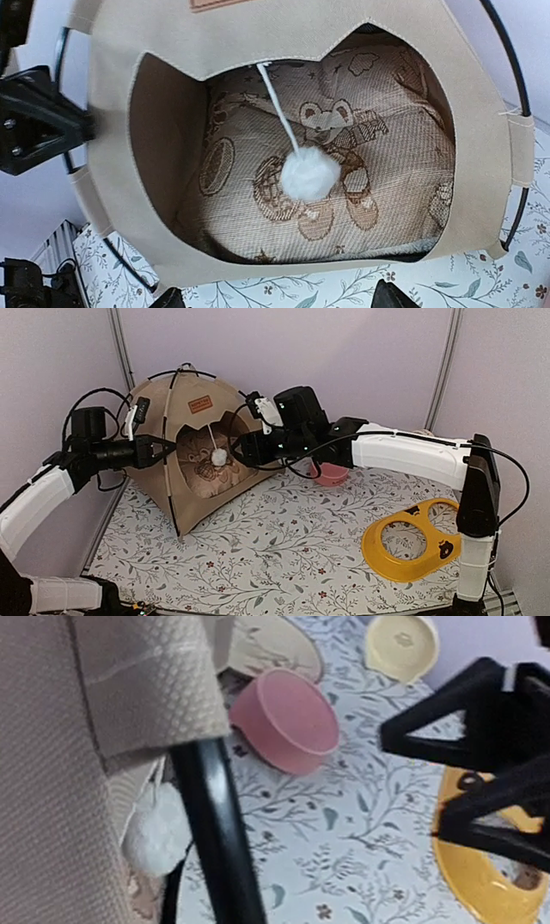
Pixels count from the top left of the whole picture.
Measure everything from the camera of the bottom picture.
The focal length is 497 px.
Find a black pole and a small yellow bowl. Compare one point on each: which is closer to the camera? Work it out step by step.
Black pole: at (221, 853), depth ≈ 5.7 cm
Small yellow bowl: at (403, 639), depth ≈ 81.5 cm
Depths: 5.7 < 81.5
Closer to the camera: black pole
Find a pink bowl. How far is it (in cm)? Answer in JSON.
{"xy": [287, 719], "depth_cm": 54.0}
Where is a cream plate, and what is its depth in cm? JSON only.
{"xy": [272, 638], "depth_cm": 72.8}
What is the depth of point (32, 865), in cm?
7.0
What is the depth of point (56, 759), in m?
0.065
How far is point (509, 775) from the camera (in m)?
0.189
